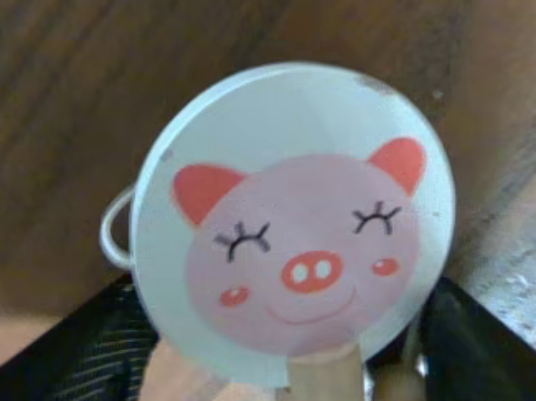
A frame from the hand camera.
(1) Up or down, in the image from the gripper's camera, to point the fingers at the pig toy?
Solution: Up
